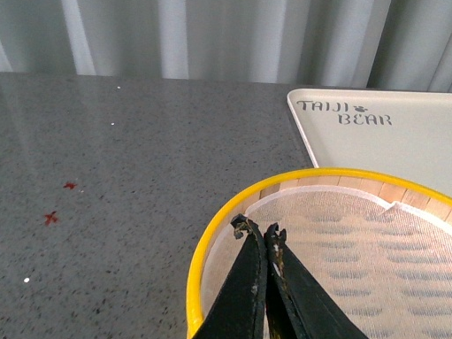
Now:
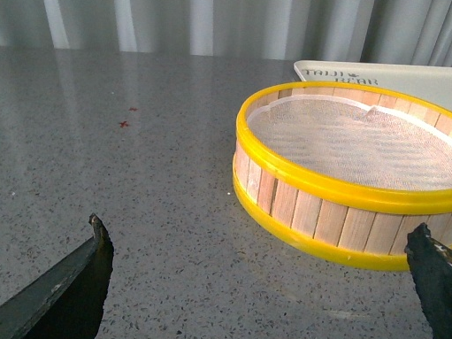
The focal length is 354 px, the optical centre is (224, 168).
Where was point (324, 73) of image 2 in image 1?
[324, 106]
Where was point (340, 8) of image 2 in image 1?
[345, 21]
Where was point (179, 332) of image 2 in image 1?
out of view
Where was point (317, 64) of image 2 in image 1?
[316, 93]
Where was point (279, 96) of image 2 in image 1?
[261, 196]
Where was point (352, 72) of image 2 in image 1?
[359, 103]
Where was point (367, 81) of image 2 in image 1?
[378, 120]
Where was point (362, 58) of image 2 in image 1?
[370, 80]
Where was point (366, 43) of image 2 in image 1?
[376, 62]
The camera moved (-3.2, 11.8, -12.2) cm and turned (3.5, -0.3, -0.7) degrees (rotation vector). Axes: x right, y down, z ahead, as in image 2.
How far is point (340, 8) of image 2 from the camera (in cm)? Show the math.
Same point in image 1: (345, 21)
Lens distortion: small
Corrected for the turn = (345, 21) rotated by (-3.5, 0.3, 0.7) degrees = (346, 47)
Parallax in y = 47 − 8 = 39 px
Pixels from centre = 47 − 168 = -121 px
Depth = (focal length × move down − pixels from centre × move ahead) / parallax = (354 × 11.8 − (-121) × (-12.2)) / 39 = (4177.2 − 1476.2) / 39 = 2701 / 39 = 69.3 cm
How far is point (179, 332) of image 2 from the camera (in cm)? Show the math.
Same point in image 1: out of view, so can't triangulate
Depth by eye ≈ 20.6 cm
